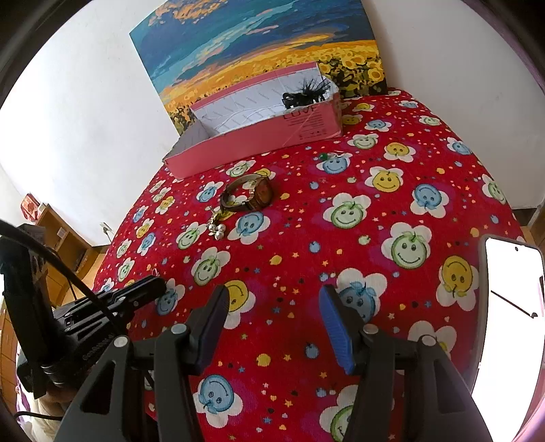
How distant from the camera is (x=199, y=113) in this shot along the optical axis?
0.370 meters

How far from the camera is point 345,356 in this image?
0.067 meters

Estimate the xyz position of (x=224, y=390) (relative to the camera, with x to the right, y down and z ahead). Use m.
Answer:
(-0.032, 0.100, 0.105)

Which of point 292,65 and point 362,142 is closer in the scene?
point 362,142

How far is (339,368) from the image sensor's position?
0.309 feet

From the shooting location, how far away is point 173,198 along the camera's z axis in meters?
0.294

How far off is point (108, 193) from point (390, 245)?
1.135 metres

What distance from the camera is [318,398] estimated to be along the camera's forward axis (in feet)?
0.284

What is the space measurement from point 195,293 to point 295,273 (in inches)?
3.45

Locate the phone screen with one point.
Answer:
(511, 306)

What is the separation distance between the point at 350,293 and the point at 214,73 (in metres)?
0.463

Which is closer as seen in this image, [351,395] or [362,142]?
[351,395]

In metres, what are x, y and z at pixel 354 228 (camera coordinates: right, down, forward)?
(0.060, -0.005, 0.148)

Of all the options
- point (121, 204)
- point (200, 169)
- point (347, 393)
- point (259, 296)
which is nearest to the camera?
point (347, 393)

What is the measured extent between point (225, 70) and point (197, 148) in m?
0.221

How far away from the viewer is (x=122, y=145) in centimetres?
55.4

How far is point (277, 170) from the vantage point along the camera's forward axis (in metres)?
0.234

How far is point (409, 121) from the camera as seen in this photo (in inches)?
8.24
